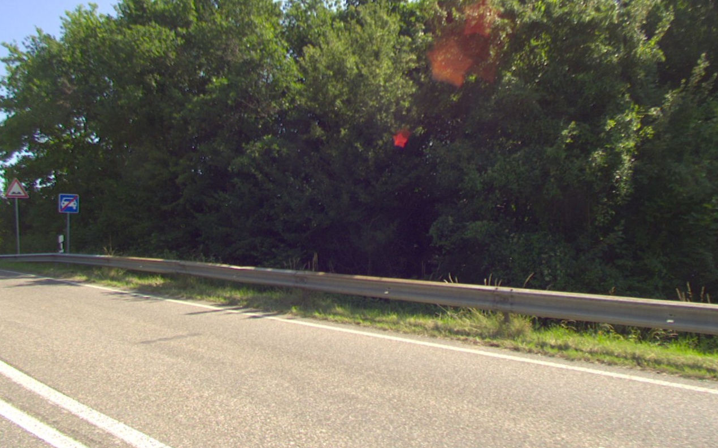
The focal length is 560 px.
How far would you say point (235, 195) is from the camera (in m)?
18.1

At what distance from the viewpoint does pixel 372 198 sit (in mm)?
14931

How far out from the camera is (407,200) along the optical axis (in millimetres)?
16118

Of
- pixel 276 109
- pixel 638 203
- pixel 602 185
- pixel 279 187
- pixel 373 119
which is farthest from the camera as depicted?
pixel 276 109

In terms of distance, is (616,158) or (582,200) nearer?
(616,158)

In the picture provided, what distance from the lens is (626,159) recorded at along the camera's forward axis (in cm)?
1145

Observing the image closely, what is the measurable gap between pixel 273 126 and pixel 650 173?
11.4 m

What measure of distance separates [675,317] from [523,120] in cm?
761

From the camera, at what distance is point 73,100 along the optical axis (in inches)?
994

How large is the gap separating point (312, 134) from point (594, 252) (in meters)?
8.44

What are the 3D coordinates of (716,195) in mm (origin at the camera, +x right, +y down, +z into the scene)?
(7598, -600, 12280)

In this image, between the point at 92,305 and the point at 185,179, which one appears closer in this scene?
the point at 92,305

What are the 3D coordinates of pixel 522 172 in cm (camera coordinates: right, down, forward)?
(357, -111, 1245)

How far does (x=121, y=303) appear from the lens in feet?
35.9

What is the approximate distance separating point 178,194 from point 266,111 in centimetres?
504

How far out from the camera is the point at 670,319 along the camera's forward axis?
639cm

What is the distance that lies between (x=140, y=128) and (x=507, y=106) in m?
15.5

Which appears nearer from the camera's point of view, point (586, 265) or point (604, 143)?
point (586, 265)

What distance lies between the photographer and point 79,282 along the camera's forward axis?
1480 centimetres

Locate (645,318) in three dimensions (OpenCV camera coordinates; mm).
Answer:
(3225, 1034, 6477)

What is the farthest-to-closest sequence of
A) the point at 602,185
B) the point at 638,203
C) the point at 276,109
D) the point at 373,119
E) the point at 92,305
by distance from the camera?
the point at 276,109, the point at 373,119, the point at 638,203, the point at 602,185, the point at 92,305

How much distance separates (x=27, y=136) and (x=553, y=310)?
30556mm

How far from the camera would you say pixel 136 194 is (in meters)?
21.3
